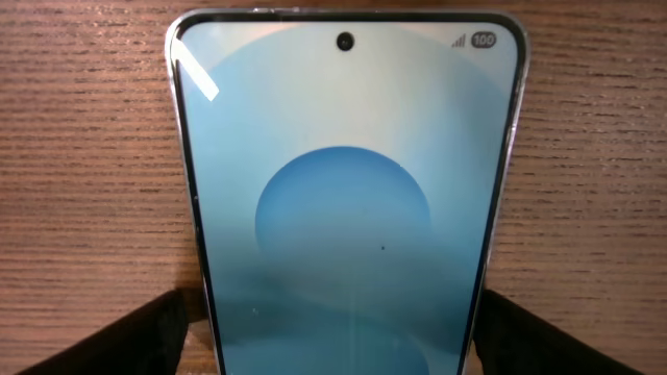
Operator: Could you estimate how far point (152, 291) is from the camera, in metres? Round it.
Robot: It's about 0.10 metres away.
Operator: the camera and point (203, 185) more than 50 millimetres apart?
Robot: Yep.
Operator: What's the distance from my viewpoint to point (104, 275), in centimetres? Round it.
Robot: That's 10 centimetres.
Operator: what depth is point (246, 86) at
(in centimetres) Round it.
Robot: Point (246, 86) sits about 7 centimetres away.
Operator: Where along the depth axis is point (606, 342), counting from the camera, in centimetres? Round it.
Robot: Roughly 10 centimetres from the viewpoint.
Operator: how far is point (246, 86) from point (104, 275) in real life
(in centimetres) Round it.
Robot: ~7 centimetres
